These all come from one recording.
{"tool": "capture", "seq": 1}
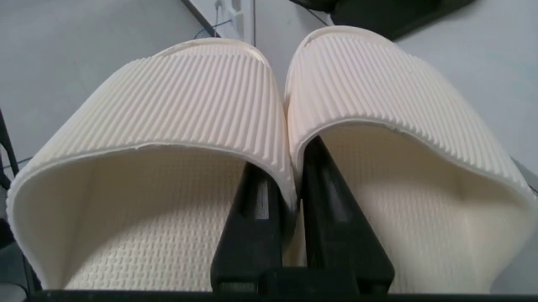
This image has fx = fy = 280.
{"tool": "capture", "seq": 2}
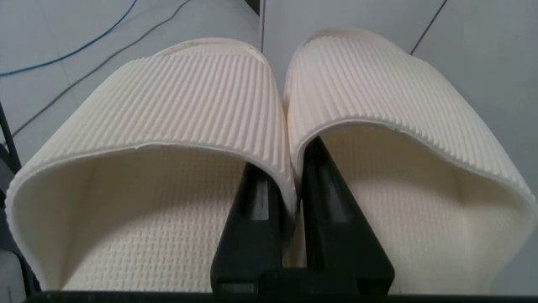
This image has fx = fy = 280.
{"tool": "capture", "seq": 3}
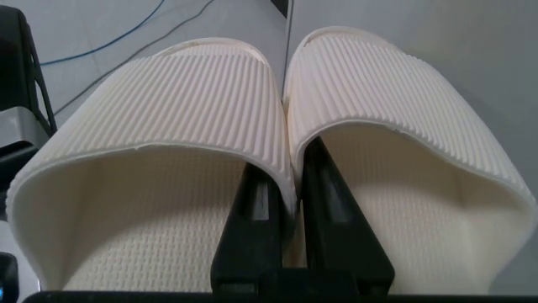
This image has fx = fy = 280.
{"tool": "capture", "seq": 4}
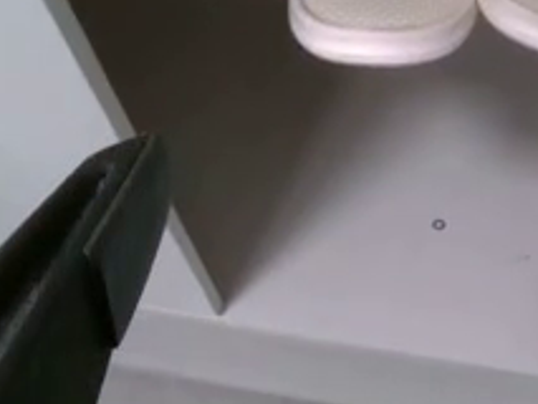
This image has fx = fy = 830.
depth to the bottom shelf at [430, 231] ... 50.0cm.
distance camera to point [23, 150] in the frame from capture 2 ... 71.9cm.
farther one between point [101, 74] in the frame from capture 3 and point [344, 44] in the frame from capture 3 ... Point [101, 74] in the frame from capture 3.
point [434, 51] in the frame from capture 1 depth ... 32.8cm.
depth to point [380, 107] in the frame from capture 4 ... 55.1cm.
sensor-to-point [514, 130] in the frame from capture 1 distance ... 25.7cm.
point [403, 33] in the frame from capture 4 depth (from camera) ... 29.9cm.
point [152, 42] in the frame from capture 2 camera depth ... 102.6cm.
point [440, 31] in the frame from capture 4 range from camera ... 29.9cm.
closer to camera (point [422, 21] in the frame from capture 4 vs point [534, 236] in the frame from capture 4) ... Point [422, 21] in the frame from capture 4.
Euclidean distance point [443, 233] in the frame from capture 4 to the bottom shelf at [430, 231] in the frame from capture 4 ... 0.8cm.
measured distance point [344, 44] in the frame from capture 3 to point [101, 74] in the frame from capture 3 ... 96.3cm.
